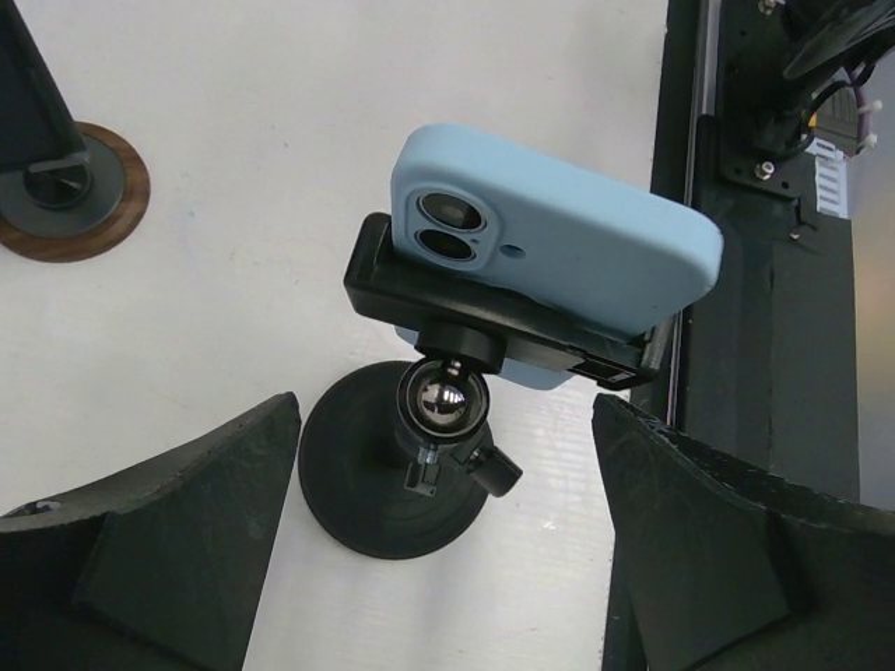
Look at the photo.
**Question:** is the robot hand on the right or left of the brown-based stand at x=45, y=241 in this shot?
**Answer:** right

**Question:** Toward which side of the frame must the brown-based stand at x=45, y=241 be moved to get to the light blue phone? Say left or right.
**Answer:** right

**Question:** Along the horizontal axis of the image, is the phone stand at x=374, y=502 left or right of the brown-based stand at x=45, y=241?
**Answer:** right

**Question:** If the robot picked up the brown-based stand at x=45, y=241 and carried it to the light blue phone, would that object end up farther from the camera or closer to it than where it started?
**Answer:** closer

**Question:** Which vertical direction in the frame gets the phone stand at x=374, y=502 over to the light blue phone?
**Answer:** up

**Question:** Answer farther or closer: relative to the camera, which way must the light blue phone move to reach the phone stand at x=374, y=502?
**Answer:** farther

